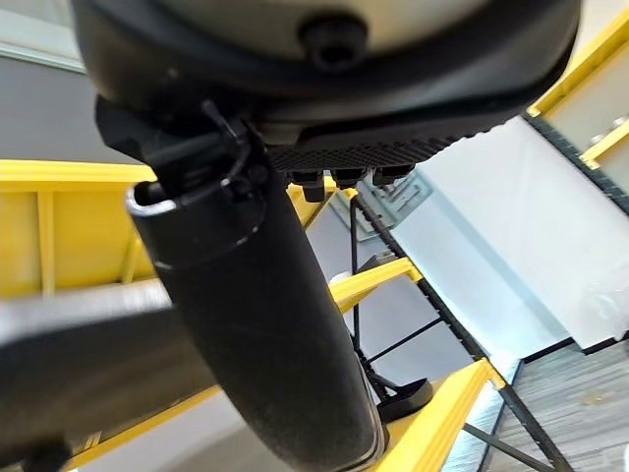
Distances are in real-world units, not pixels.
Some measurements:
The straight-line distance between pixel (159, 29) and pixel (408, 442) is 771 millimetres.
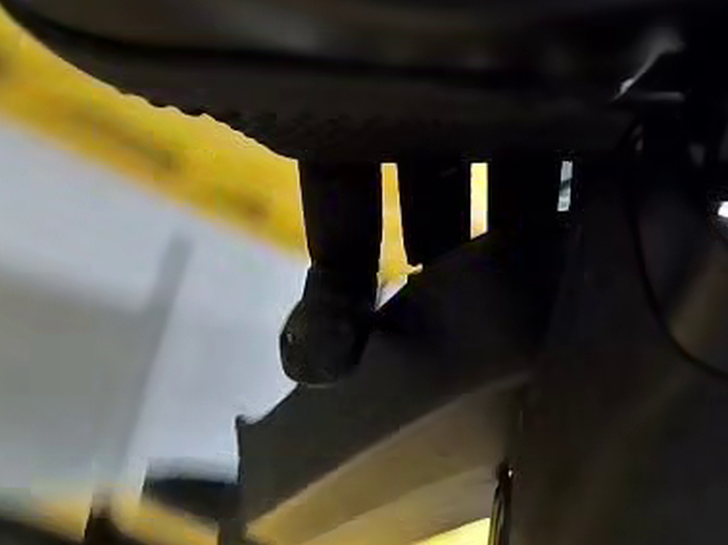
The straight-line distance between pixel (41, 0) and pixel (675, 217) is 69 millimetres.
